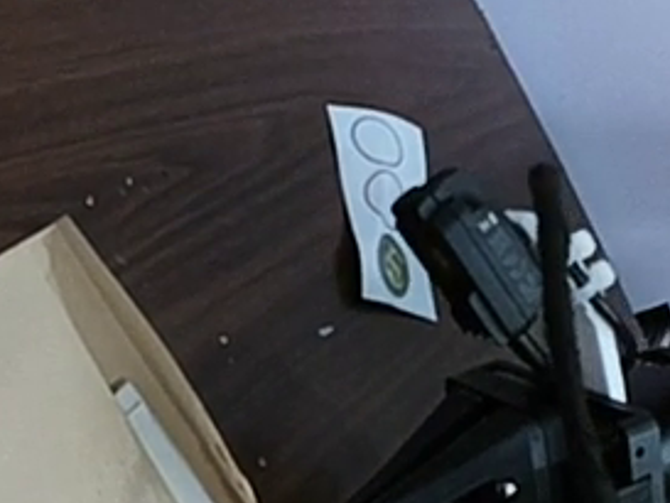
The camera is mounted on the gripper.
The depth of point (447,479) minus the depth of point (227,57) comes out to -14 centimeters.
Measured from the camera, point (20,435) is 24 centimeters away.
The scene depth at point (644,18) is 64 centimeters.
